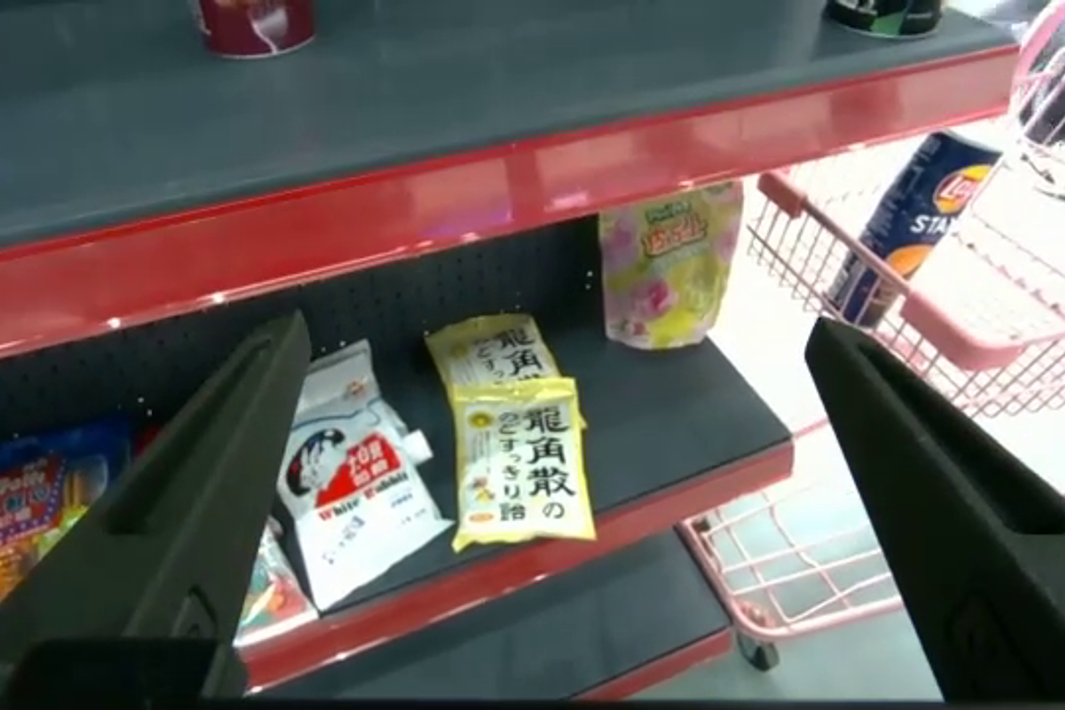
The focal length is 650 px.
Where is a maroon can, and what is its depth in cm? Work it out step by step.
Location: (253, 28)
Endpoints: (200, 29), (314, 29)
Span in pixels = 314 - 200 = 114 px
True span ≈ 6.3 cm
Depth = focal length * true span / span in pixels = 650 * 6.3 / 114 = 35.9 cm
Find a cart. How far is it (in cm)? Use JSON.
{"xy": [991, 348], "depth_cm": 47.3}
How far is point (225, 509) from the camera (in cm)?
8.9
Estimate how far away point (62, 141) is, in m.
0.300
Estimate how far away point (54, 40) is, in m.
0.395
